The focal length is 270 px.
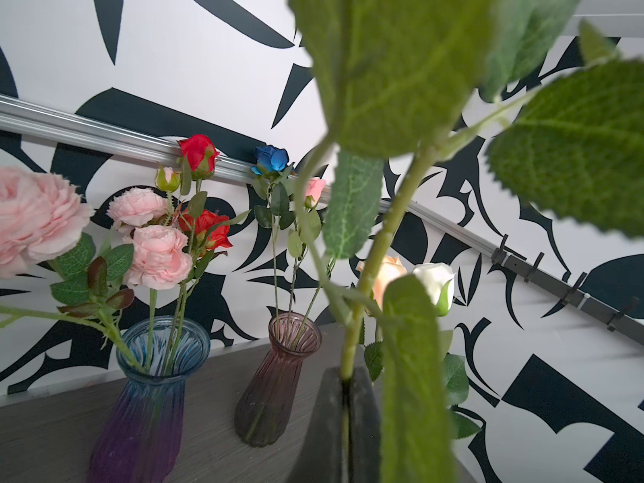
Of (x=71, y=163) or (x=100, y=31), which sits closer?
(x=100, y=31)

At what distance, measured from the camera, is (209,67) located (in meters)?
0.417

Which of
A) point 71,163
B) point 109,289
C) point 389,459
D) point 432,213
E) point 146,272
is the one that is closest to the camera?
point 389,459

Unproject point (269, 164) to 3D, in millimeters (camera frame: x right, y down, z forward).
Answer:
(-86, -122, 456)

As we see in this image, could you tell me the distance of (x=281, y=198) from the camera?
1.527 ft

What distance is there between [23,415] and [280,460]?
39.5cm

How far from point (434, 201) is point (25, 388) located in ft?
3.050

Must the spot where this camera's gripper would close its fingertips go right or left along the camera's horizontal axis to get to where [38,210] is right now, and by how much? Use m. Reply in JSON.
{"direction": "left", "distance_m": 0.193}

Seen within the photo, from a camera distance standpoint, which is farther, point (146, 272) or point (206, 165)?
point (206, 165)

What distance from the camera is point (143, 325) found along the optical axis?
1.218 feet

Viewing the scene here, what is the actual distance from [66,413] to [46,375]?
78 mm

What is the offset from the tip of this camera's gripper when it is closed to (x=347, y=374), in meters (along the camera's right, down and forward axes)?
(0.002, -0.008, -0.008)

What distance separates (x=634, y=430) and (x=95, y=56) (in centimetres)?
103.8

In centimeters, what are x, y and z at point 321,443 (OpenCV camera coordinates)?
(0.0, 4.3, 6.4)

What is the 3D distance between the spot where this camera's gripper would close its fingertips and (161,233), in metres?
0.308

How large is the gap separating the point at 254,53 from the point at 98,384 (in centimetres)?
61.0

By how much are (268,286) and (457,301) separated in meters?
0.512

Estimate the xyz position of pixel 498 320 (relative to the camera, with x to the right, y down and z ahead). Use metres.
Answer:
(0.442, 0.183, 0.646)

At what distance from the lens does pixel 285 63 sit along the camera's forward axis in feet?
1.541

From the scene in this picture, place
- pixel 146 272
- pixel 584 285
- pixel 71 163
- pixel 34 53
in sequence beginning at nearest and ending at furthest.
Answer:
pixel 146 272, pixel 34 53, pixel 71 163, pixel 584 285

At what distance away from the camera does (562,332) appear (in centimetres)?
55.3

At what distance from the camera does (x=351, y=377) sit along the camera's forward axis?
0.086 meters

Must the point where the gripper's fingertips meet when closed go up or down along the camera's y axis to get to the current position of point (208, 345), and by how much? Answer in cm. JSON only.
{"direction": "down", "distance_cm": 8.3}

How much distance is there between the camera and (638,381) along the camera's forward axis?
1.540ft

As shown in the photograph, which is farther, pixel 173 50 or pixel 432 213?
pixel 432 213

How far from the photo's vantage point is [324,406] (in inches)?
2.95

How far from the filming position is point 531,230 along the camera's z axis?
0.602 metres
